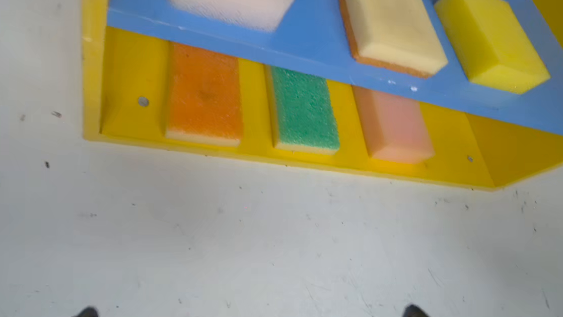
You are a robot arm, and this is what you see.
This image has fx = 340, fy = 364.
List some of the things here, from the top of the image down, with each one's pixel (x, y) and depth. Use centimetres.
- orange sponge: [203, 102]; 30.9 cm
- green sponge: [303, 119]; 34.8 cm
- pink sponge: [394, 128]; 38.1 cm

